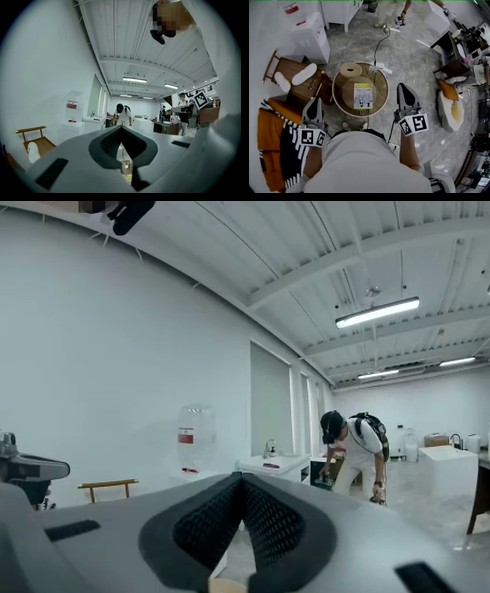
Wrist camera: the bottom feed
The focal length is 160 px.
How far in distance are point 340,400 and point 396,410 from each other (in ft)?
5.66

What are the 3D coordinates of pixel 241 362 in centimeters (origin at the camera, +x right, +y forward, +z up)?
(-4.9, 209.1, 45.0)

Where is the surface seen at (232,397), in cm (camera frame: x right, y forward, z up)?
(-14.3, 187.8, 0.1)

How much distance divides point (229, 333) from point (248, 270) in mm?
829

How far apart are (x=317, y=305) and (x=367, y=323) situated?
118.2cm

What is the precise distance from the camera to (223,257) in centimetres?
148.0

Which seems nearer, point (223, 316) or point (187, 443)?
point (187, 443)

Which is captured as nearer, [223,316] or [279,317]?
[223,316]

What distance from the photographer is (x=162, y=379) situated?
128.3cm

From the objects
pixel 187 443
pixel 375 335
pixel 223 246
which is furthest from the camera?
pixel 375 335

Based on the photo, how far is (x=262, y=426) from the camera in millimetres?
2486

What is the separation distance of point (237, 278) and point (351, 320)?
65.61 inches

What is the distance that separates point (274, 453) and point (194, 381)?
4.893ft

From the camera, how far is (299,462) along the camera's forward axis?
1.88m

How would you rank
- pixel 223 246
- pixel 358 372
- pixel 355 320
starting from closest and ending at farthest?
1. pixel 223 246
2. pixel 355 320
3. pixel 358 372

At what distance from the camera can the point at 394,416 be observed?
378.3 cm

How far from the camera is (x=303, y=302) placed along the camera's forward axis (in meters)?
2.17

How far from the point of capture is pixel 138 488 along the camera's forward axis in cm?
97.7

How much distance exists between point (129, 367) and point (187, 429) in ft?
2.20

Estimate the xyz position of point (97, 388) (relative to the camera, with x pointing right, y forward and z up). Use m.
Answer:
(-1.018, 0.891, 0.057)

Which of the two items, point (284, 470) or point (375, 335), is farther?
point (375, 335)

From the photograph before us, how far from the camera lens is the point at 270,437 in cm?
259.6

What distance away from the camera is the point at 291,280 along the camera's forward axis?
5.356ft
